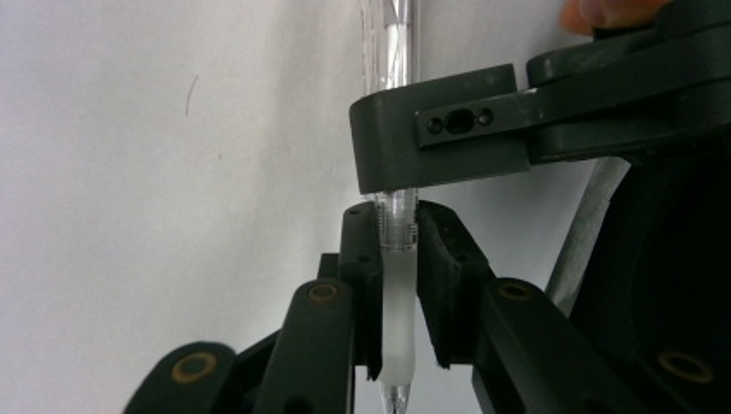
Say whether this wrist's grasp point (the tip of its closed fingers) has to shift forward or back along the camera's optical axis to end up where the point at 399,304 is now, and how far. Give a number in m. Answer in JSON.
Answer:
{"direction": "back", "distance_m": 0.023}

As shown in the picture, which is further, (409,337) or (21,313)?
(21,313)

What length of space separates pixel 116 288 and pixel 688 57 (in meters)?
0.17

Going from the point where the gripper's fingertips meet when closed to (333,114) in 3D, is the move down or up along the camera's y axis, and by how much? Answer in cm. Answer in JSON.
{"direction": "up", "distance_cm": 4.2}

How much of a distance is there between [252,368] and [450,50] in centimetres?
13.0

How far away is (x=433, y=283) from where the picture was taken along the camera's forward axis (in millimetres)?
79

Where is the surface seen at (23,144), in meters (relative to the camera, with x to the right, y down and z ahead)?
(-0.122, -0.022, 0.132)

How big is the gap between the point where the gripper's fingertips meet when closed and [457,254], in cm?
4.1

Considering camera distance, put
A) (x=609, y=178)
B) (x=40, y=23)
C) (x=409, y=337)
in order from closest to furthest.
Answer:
(x=409, y=337) → (x=40, y=23) → (x=609, y=178)

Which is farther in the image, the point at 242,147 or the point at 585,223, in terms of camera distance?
the point at 585,223

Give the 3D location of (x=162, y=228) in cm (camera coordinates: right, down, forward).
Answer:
(-7.6, 0.8, 14.1)

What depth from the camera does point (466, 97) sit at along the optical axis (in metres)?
0.07

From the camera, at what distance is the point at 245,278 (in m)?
0.15

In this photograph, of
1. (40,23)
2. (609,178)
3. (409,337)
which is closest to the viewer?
(409,337)

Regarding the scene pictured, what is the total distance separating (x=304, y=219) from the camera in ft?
0.48

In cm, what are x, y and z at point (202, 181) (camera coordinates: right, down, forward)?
(-6.1, -0.9, 14.0)

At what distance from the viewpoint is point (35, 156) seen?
133 millimetres

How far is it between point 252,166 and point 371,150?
0.255 feet

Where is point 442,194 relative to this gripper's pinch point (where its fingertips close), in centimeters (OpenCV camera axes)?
(2.1, -1.2, 3.8)

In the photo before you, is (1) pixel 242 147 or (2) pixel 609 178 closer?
(1) pixel 242 147

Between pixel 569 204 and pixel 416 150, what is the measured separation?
11.4 centimetres

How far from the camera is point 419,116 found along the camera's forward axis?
2.79 inches

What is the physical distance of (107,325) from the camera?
0.14m

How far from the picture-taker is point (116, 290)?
14.2 cm

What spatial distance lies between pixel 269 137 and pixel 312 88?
0.02 metres

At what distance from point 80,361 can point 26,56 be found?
0.373 feet

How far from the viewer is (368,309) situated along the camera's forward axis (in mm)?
70
